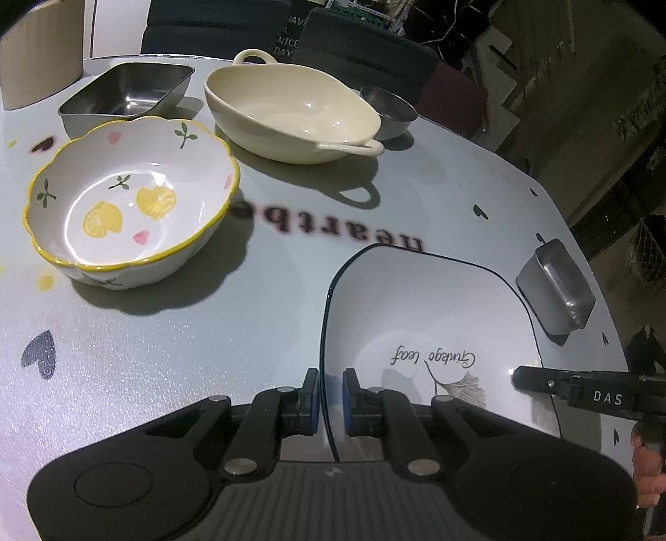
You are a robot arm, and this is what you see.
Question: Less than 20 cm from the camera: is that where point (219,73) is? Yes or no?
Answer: no

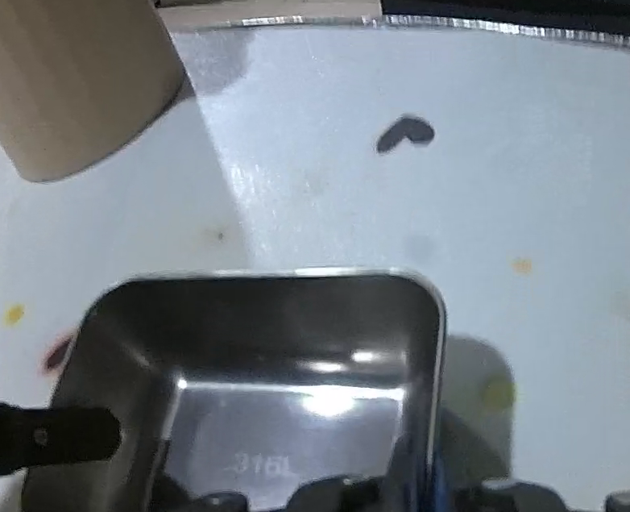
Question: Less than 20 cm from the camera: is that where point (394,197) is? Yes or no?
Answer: no

